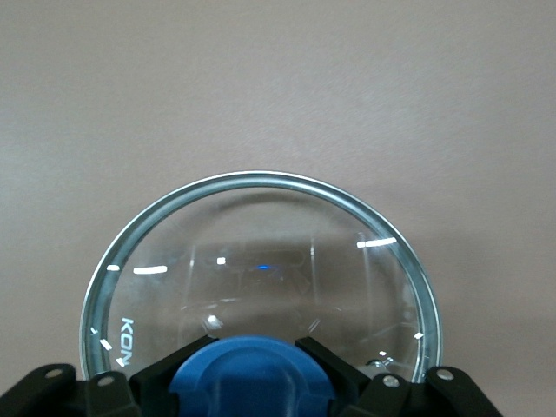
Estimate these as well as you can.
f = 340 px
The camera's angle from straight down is 5°.
